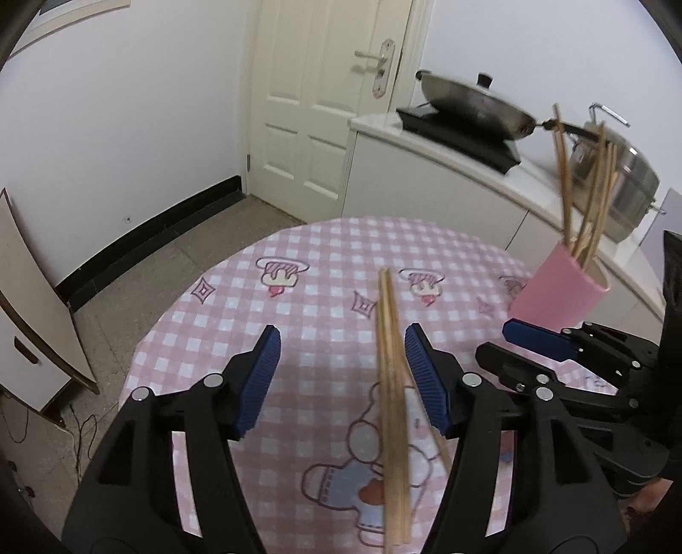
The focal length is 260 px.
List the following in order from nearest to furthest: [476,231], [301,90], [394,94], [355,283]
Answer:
[355,283] → [476,231] → [394,94] → [301,90]

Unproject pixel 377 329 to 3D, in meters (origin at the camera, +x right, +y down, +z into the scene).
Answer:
(0.031, 0.058, 0.227)

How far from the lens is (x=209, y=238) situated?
1.285 metres

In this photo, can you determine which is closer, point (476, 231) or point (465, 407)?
point (465, 407)

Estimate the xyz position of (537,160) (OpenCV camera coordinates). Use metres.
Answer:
(0.666, -0.351, 0.670)

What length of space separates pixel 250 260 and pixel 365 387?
0.554 ft

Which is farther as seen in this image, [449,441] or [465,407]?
[449,441]

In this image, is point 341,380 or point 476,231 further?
point 476,231

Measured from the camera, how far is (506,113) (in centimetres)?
40.8

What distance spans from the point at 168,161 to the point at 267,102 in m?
0.610

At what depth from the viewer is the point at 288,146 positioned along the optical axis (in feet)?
4.103

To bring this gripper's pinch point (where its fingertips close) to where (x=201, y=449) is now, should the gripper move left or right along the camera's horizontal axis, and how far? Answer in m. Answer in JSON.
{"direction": "left", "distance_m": 0.034}

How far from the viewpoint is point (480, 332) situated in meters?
0.237

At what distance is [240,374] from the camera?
0.261 ft

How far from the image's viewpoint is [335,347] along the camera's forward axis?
0.684 ft

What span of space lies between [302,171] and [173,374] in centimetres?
126.8

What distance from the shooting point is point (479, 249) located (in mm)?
342

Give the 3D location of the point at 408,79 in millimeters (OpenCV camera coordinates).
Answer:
(240, -663, 764)

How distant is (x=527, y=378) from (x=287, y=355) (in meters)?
0.169

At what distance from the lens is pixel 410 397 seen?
0.183m

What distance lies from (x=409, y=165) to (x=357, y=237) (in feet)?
0.840

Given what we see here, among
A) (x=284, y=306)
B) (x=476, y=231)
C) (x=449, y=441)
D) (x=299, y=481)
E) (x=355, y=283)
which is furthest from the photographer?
(x=476, y=231)

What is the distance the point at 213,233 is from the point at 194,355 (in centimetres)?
129.8

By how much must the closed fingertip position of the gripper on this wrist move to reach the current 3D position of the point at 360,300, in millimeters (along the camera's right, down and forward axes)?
(17, 0, 118)

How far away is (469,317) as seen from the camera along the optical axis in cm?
25.0

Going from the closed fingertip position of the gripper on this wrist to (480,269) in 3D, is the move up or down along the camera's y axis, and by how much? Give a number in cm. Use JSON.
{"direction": "up", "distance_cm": 2.6}

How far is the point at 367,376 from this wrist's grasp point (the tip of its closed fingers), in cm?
8.5
